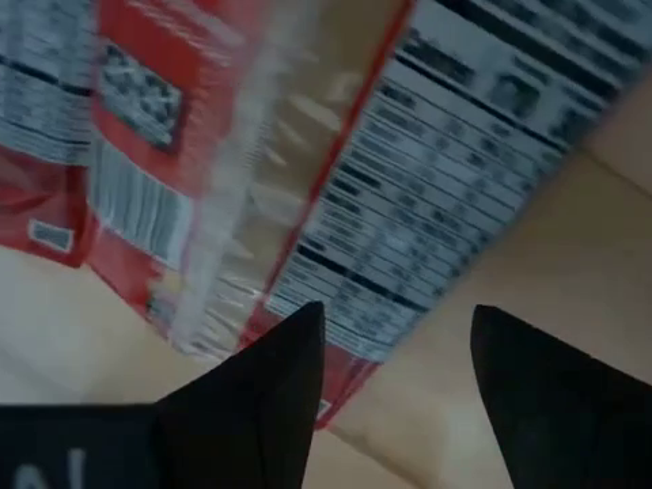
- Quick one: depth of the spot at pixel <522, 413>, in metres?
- About 0.077 m.
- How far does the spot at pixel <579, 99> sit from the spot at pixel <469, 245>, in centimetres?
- I'd say 4.5 cm.
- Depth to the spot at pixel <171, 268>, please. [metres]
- Maybe 0.166 m.
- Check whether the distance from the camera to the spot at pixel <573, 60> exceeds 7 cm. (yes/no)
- Yes
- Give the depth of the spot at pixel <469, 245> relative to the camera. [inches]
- Looks like 4.6 in.
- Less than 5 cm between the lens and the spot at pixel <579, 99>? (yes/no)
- No
